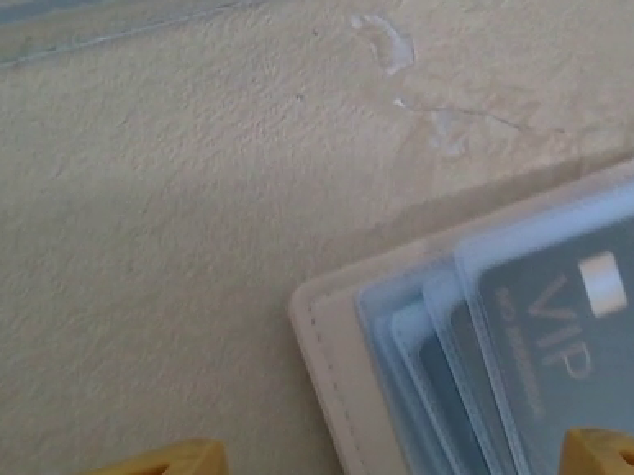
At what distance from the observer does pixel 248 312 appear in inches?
4.74

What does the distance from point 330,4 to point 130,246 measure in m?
0.062

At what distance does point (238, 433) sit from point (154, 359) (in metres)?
0.020

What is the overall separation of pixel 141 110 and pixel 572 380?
0.314ft

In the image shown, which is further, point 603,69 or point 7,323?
point 603,69

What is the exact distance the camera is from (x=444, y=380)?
0.388 feet

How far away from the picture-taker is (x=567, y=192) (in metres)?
0.137

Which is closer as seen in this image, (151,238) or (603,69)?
(151,238)

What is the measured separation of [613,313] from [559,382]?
0.059ft

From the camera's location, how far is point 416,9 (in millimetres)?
134

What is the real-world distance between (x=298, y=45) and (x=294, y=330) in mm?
56

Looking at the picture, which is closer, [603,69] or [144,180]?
[144,180]

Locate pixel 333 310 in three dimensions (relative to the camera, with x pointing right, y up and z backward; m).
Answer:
(0.003, -0.014, -0.124)

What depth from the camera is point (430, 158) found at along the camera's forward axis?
13.1 centimetres

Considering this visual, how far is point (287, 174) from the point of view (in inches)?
4.91

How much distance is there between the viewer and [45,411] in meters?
0.112

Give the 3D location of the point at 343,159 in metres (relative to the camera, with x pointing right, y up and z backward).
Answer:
(0.005, 0.016, -0.127)

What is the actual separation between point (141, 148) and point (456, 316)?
0.065m

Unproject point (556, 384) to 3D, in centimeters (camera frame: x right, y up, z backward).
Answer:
(4.6, -2.8, -11.8)

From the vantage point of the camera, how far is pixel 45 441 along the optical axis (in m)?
0.112

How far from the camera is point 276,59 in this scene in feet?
0.415
